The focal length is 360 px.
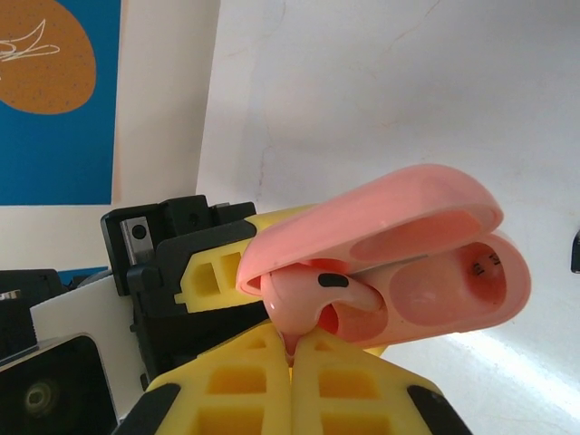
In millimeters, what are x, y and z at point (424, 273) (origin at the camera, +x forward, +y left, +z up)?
(84, -33, -14)

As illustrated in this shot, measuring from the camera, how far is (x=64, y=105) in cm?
54.1

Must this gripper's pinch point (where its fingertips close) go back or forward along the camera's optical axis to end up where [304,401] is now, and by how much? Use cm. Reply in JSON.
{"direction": "back", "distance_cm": 3.5}

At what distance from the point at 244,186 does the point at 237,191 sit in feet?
0.064

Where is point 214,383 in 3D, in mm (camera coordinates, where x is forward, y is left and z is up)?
(67, 14, -32)

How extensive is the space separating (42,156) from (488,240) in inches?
25.20

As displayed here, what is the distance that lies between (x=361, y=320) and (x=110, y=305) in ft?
0.336

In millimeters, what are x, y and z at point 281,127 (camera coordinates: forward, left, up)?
(438, 7, 109)

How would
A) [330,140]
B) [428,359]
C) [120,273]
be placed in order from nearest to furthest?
[120,273] < [428,359] < [330,140]

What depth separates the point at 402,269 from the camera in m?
0.084

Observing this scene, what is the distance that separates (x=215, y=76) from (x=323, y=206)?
56.0cm

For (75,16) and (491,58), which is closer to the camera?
(491,58)

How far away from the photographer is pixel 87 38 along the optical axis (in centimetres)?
52.8

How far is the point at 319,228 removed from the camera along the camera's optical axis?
0.233 feet

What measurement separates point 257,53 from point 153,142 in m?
0.274

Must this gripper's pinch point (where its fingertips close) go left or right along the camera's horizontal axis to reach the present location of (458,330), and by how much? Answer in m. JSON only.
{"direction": "right", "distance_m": 0.039}

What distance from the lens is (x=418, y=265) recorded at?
0.084 metres

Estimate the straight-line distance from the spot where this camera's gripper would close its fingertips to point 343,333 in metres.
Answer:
0.014

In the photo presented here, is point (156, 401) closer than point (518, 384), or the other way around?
point (156, 401)

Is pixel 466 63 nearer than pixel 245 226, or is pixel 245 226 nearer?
pixel 245 226

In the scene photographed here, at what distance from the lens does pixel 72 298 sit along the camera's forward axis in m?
0.130

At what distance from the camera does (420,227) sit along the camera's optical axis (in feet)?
0.239

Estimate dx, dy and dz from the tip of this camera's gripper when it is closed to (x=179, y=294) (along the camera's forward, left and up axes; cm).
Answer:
(2.7, 3.8, 0.8)

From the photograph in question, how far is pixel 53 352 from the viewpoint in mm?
101

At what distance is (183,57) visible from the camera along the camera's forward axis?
2.029 feet

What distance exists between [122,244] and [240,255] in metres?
0.061

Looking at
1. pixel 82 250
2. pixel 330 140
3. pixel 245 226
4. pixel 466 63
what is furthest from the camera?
pixel 82 250
